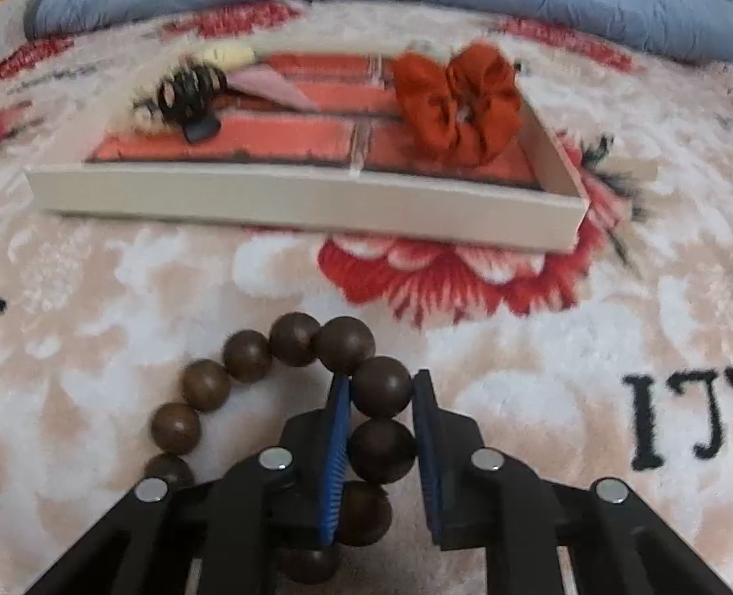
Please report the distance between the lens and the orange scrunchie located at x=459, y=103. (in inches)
9.3
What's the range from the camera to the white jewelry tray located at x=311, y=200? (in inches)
7.4
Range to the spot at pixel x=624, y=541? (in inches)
2.0
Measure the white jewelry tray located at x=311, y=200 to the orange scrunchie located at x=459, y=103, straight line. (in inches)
4.9
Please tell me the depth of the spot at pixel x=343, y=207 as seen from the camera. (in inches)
7.5
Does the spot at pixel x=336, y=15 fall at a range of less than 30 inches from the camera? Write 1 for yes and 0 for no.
1
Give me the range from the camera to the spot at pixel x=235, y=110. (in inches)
11.3
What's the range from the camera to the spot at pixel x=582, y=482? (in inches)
4.9
